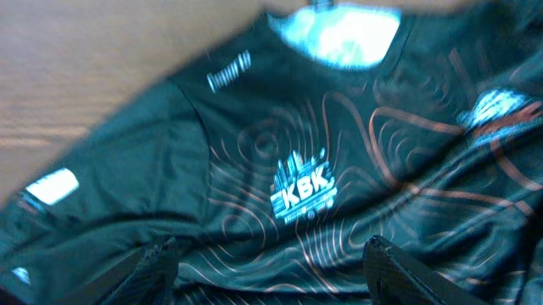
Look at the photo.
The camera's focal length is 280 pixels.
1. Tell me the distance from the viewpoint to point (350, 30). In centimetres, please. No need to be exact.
Looks like 31 centimetres.
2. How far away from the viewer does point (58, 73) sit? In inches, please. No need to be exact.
Roughly 11 inches from the viewpoint.
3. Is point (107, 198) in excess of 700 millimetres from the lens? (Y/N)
N
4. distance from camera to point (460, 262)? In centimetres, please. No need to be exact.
27 centimetres, roughly.
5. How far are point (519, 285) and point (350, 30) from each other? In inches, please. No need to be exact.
12 inches or so.
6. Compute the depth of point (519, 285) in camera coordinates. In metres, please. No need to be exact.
0.27 metres or so.
